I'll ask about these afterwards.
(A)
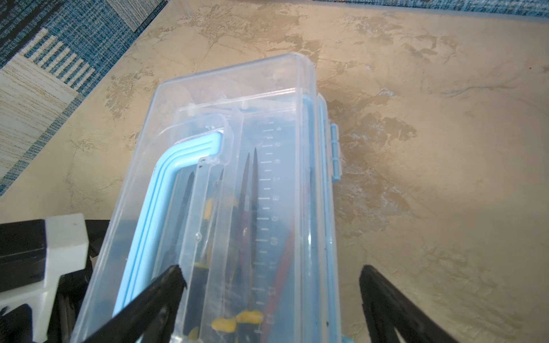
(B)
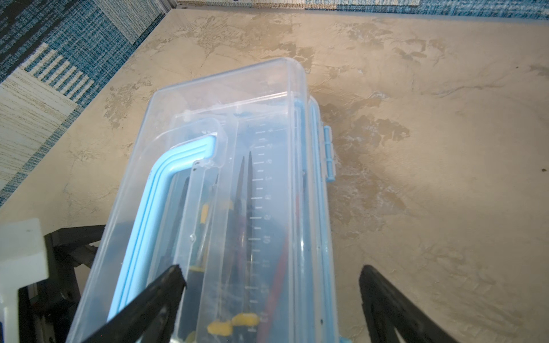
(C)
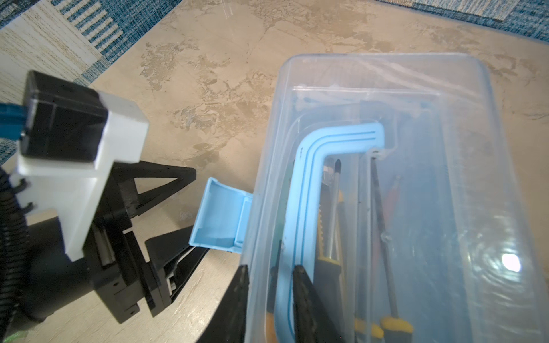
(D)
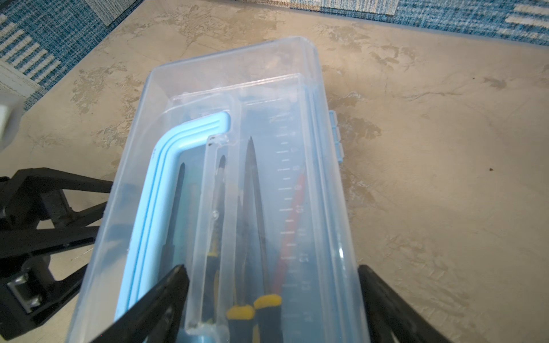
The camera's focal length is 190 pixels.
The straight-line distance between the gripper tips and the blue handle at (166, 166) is 0.092 meters.
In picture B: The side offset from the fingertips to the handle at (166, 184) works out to 0.073 meters to the left.
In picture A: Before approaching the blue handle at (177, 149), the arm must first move 0.067 meters to the left and 0.036 meters up.
